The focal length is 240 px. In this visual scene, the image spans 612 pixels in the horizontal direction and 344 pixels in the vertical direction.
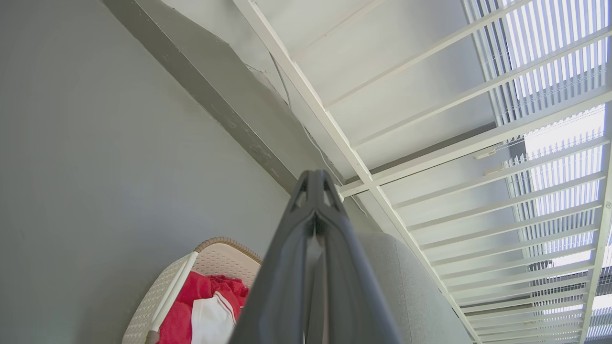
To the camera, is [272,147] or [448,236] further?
[448,236]

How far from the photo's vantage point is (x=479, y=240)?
1.178 meters

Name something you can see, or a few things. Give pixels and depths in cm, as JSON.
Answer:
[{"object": "basket", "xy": [213, 251], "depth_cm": 41.9}]

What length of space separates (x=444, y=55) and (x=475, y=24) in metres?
0.285

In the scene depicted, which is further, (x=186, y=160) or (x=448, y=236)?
(x=448, y=236)

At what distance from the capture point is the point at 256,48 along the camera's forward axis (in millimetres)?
847

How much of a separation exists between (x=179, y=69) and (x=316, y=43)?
1.262ft

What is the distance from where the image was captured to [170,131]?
0.567m

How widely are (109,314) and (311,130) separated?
916 millimetres

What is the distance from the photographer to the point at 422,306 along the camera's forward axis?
57.6 cm

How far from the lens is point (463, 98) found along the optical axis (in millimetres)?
709

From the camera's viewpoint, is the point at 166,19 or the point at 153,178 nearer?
the point at 153,178

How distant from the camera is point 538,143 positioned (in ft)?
2.819

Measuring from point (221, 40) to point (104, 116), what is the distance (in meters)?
0.468

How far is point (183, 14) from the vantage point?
0.657 m

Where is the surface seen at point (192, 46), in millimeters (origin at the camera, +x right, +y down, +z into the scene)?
(-313, -332, 640)

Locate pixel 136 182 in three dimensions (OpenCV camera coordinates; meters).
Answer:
(-0.336, 0.035, 0.458)

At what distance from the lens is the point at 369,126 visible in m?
1.084
